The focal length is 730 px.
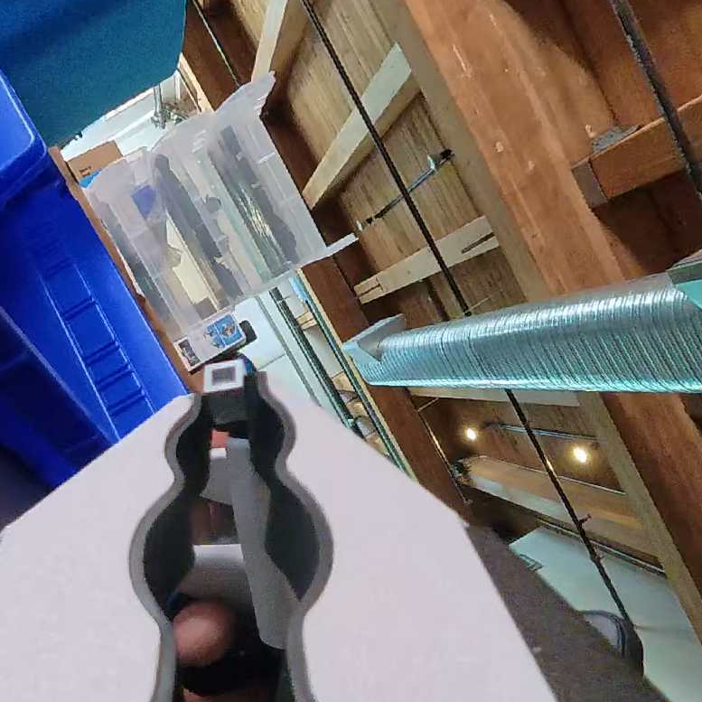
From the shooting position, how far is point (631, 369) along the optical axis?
123.96 inches

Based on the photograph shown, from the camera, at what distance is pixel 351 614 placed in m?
0.080

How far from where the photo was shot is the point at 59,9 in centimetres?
51.6

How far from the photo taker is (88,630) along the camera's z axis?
7.3 centimetres

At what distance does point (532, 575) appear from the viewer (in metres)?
0.090

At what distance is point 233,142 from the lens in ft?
5.891

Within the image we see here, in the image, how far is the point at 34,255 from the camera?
0.535 meters

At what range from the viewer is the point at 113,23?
1.839 feet

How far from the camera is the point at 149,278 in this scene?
5.457 feet
